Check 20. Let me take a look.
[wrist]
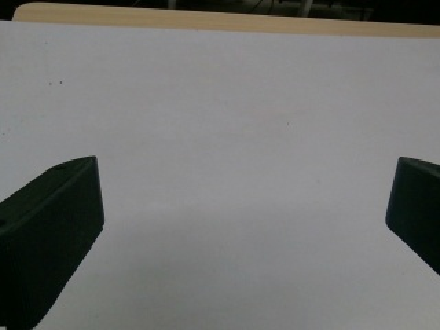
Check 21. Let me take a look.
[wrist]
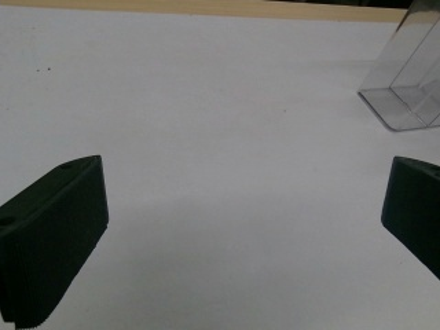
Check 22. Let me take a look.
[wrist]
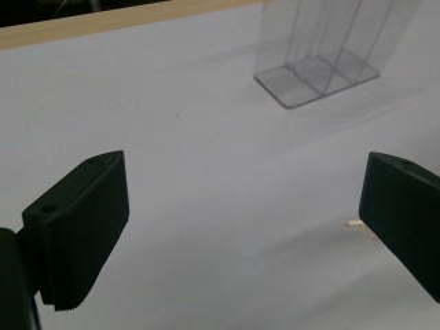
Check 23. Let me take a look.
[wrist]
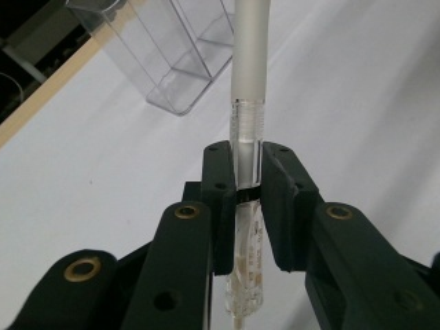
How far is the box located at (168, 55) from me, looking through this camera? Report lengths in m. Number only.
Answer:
0.221
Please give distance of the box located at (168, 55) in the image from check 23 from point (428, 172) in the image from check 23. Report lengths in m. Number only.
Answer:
0.185
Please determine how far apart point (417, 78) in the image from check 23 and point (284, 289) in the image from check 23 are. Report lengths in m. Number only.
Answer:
0.159
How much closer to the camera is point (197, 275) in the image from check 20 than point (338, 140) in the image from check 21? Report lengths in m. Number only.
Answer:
0.079
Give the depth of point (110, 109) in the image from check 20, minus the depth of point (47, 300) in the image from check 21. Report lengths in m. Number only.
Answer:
0.177
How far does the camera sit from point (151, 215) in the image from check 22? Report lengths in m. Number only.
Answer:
0.200
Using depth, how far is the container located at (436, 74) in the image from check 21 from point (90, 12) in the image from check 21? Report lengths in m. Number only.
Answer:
0.324
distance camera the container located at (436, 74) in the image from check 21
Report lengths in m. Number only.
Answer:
0.216
